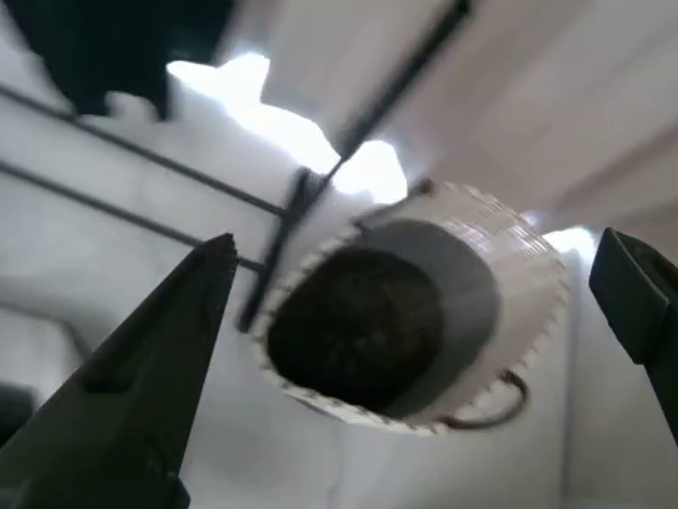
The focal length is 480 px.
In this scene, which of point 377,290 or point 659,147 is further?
point 377,290

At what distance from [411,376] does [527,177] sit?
1.711 feet

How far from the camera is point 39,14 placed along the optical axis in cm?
49.7

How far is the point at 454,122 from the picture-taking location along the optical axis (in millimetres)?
1009

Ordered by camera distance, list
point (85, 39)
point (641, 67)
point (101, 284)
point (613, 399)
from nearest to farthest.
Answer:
point (85, 39), point (641, 67), point (101, 284), point (613, 399)

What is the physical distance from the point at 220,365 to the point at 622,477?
96.1 cm

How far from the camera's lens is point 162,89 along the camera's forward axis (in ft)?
2.166

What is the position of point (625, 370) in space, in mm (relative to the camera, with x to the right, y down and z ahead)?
(736, 297, 1168)

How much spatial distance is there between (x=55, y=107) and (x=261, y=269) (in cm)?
51.0

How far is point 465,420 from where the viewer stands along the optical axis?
0.621 meters

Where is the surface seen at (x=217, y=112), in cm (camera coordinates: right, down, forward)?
(-26.6, -31.6, 108.7)

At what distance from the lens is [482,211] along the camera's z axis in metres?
0.783

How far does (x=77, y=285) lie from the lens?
0.925m

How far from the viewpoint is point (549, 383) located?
1268mm

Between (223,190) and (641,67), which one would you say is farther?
(223,190)

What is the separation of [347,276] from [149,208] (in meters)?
0.443

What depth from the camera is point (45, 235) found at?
92.6cm

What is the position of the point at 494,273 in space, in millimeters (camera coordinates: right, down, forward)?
(299, 36, 899)

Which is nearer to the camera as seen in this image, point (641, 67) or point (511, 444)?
point (641, 67)

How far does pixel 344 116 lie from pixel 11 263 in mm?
714

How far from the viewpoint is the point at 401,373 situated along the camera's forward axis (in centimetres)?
103.2

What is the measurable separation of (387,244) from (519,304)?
0.925ft

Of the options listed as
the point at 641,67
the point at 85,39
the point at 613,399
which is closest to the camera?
the point at 85,39
